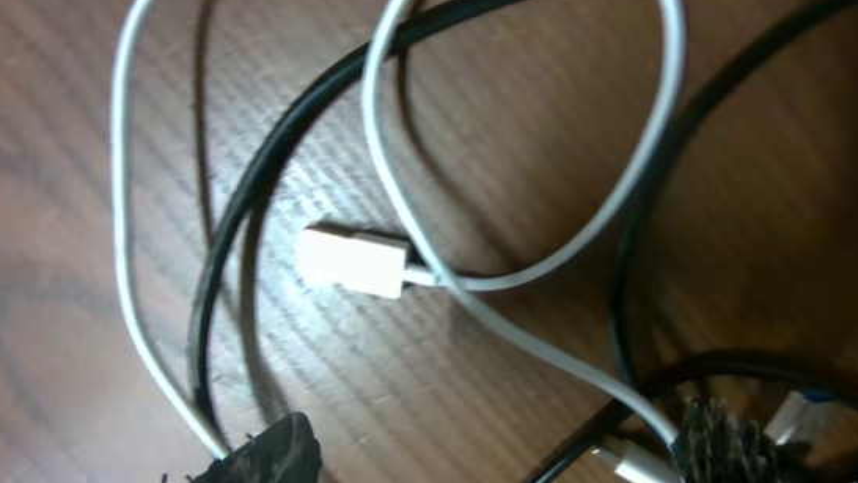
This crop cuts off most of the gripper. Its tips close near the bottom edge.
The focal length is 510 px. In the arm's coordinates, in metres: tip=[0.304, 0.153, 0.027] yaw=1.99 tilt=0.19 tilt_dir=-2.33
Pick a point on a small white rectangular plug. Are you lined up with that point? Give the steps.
Small white rectangular plug: at (351, 261)
Where the gripper would land: (495, 369)
Gap right in the image ≈ -0.035 m
Gap up in the image ≈ 0.029 m
Image right, in the arm's axes = (cos(yaw), sin(yaw)) = (cos(1.99), sin(1.99)) = (-0.407, 0.913)
Image up, in the arm's axes = (-sin(yaw), cos(yaw)) = (-0.913, -0.407)
Move = gap right × image right + gap up × image up = -0.035 × (-0.407, 0.913) + 0.029 × (-0.913, -0.407) = (-0.012, -0.044) m
Target = tip + move = (0.304, 0.153) + (-0.012, -0.044) = (0.292, 0.109) m
Length of the move = √((-0.012)² + (-0.044)²) = 0.046 m
Lined up (within 0.02 m)? 0.046 ≥ 0.02, so no
